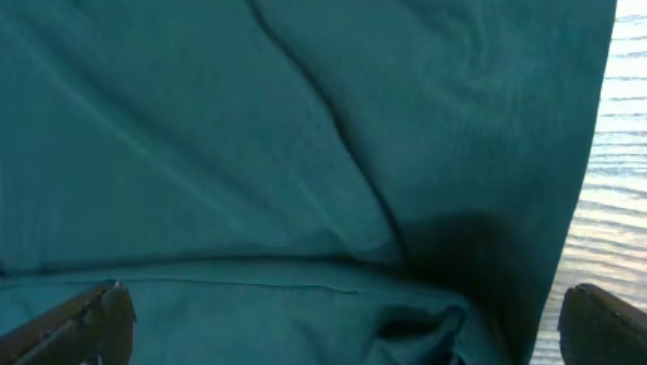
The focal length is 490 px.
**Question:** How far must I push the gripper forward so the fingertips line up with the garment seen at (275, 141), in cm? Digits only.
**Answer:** 19.0

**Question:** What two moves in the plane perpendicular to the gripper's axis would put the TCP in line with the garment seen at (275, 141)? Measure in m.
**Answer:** 0.043 to the left and 0.055 down

